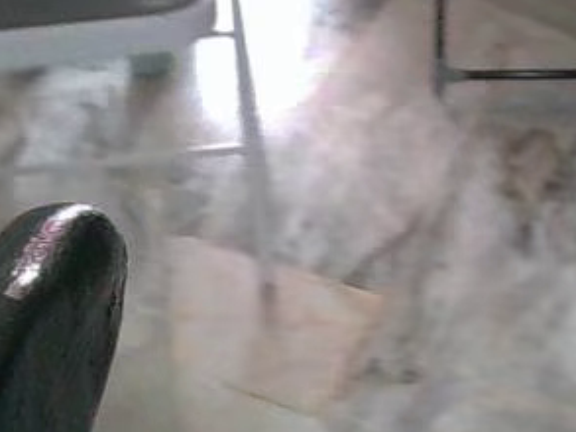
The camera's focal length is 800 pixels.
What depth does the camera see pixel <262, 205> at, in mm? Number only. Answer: 1052
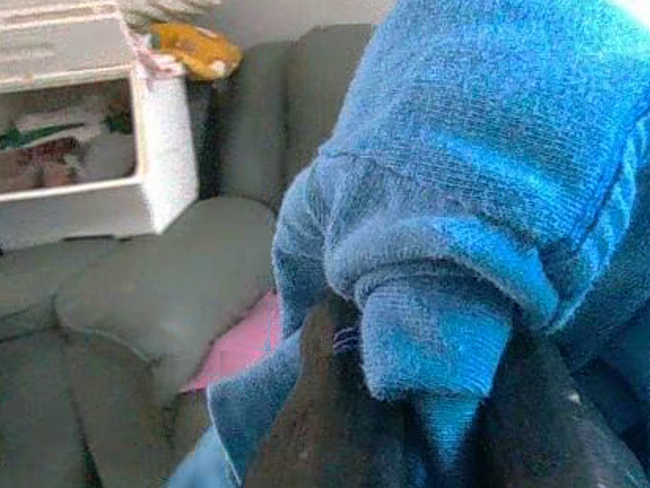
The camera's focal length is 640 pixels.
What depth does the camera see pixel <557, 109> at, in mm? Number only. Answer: 72
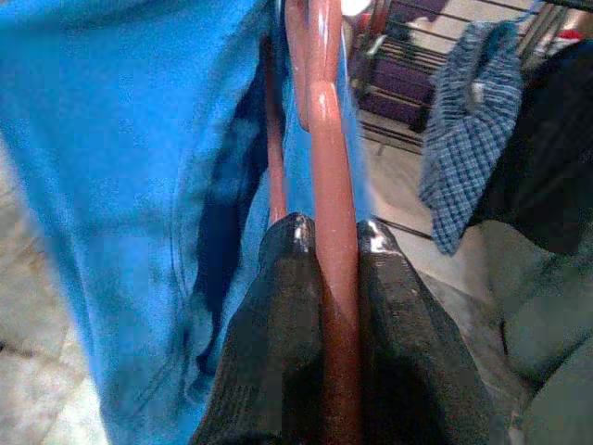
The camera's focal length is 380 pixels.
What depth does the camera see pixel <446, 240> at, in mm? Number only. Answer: 757
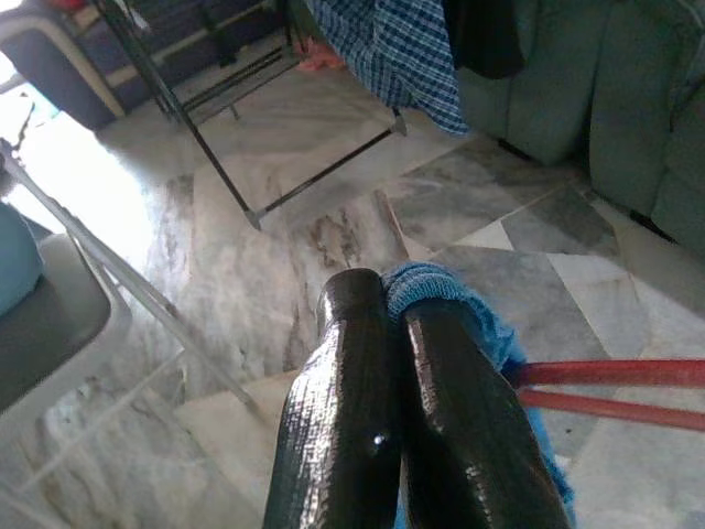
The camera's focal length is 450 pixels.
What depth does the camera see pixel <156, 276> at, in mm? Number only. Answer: 1216
